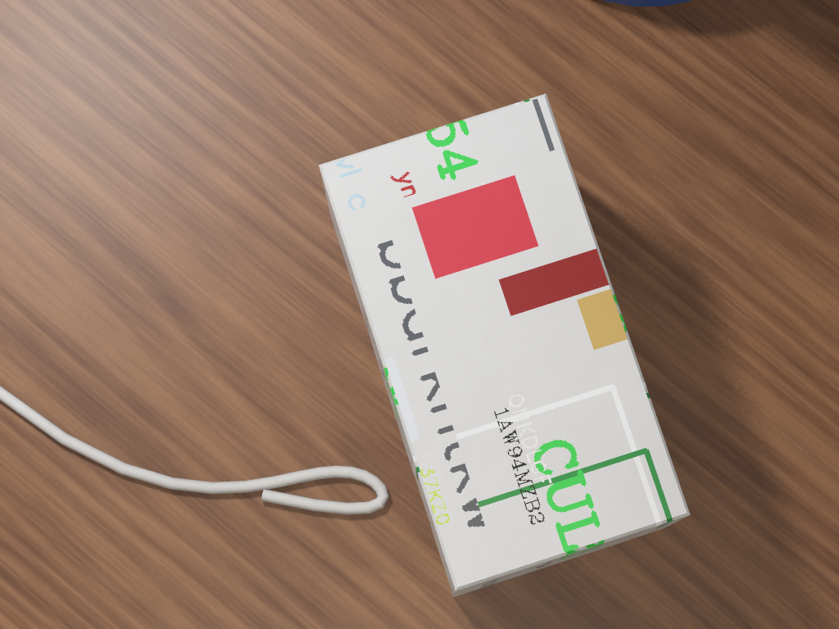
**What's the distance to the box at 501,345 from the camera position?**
563 mm

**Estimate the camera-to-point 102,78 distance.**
655 mm

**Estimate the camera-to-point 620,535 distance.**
555 mm

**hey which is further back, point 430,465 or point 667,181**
point 667,181

